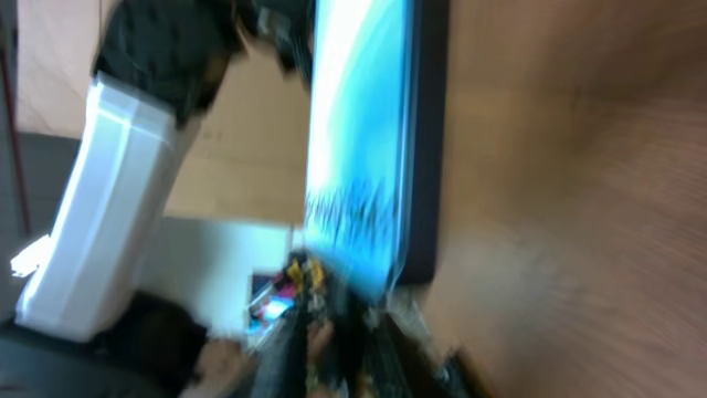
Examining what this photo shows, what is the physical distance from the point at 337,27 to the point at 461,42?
23.77 inches

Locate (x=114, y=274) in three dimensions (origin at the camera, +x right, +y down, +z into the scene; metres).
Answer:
(-0.160, 0.052, 0.241)

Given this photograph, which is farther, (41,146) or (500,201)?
(41,146)

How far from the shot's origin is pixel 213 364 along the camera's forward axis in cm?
31.2

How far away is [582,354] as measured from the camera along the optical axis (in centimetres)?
30.8

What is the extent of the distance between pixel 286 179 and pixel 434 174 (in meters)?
0.715

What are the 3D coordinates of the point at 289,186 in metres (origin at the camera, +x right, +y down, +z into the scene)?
(-0.127, -0.023, 0.760)

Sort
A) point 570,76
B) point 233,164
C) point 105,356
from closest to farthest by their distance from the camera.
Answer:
point 105,356, point 570,76, point 233,164

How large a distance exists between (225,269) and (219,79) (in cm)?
352.5

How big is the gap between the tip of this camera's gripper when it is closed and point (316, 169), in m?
0.047

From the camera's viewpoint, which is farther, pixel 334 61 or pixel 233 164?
pixel 233 164

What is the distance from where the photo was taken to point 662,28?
0.271 metres

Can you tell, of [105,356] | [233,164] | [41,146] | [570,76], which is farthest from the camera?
[41,146]

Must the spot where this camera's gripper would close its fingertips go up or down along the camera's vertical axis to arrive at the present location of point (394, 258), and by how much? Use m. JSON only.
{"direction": "up", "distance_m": 0.025}

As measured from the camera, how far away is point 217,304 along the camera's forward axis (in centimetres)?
354.8

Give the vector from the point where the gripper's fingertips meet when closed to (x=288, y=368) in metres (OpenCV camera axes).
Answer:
(-0.011, -0.004, -0.030)

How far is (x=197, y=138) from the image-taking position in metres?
0.736

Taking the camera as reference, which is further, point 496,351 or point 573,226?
point 496,351

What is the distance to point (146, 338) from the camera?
11.08 inches

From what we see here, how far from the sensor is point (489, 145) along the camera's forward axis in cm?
49.1

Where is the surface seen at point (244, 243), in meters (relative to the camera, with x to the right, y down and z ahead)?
(-1.018, 0.449, 3.461)

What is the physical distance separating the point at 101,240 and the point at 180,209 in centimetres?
57.4

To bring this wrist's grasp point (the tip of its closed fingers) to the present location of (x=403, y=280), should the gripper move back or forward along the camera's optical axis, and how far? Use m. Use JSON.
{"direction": "back", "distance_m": 0.036}

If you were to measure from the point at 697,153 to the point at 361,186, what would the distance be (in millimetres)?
286

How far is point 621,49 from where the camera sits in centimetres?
30.4

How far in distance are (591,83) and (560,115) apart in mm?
42

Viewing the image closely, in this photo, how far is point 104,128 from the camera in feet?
0.705
